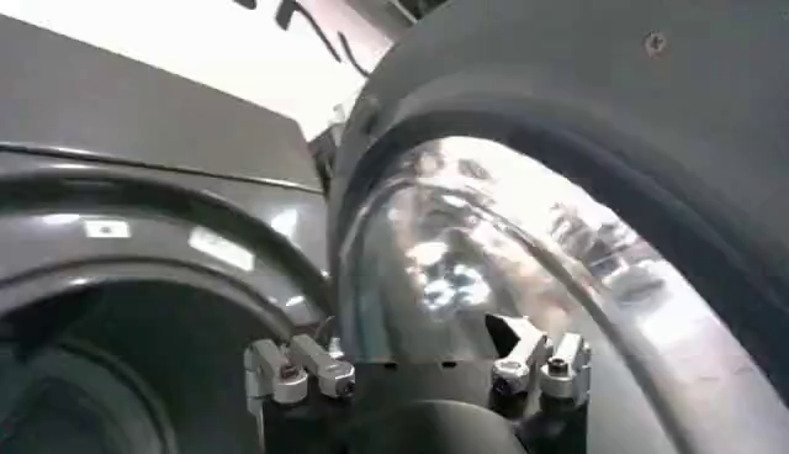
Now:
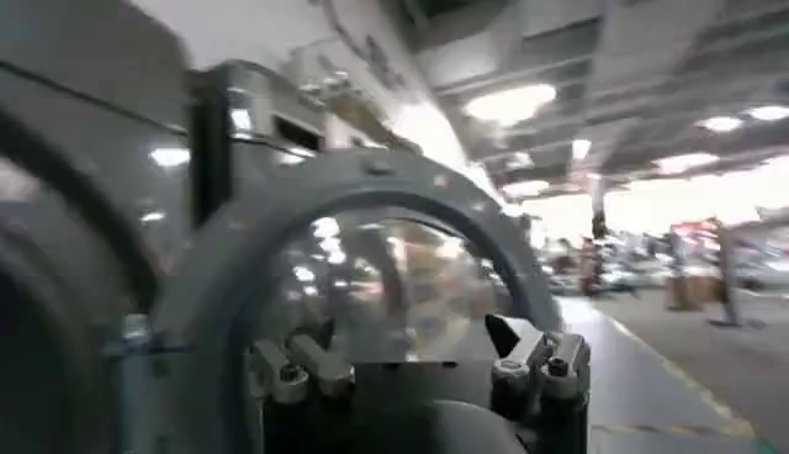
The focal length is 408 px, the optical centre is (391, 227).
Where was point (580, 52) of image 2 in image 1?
out of view
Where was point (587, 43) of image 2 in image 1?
out of view
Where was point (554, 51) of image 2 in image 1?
out of view
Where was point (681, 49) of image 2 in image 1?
out of view
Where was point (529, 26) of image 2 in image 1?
out of view
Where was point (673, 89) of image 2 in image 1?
out of view
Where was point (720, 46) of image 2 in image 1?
out of view
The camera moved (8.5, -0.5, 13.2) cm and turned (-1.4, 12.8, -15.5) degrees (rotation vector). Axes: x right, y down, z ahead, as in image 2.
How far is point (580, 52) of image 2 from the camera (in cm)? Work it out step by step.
In image 1: out of view, so can't triangulate
Depth ~ 495.9 cm
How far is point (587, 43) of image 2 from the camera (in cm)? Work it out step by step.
In image 1: out of view, so can't triangulate
Depth ~ 491.3 cm
